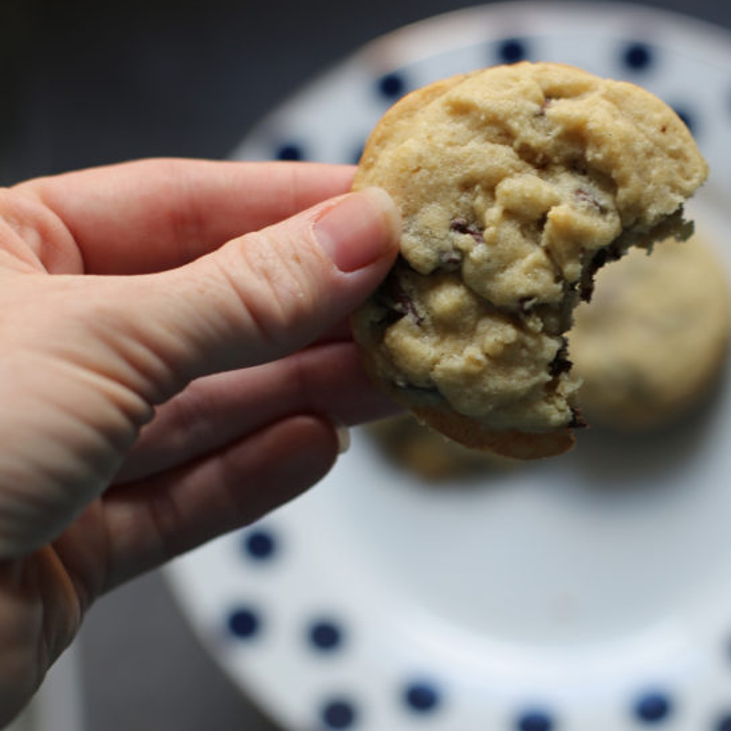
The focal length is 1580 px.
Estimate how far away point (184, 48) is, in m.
0.512
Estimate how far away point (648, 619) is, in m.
0.444
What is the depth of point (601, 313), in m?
0.442
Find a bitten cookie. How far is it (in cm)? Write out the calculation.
Pixel: (511, 240)
Opposite edges: (433, 425), (581, 71)
Apparent span = sqrt((581 - 433)**2 + (425 - 71)**2) = 384 px
Actual span ~ 7.3 cm
Depth = focal length * actual span / apparent span = 1580 * 7.3 / 384 = 30.0 cm
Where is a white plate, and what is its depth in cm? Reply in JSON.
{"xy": [627, 538], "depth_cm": 44.5}
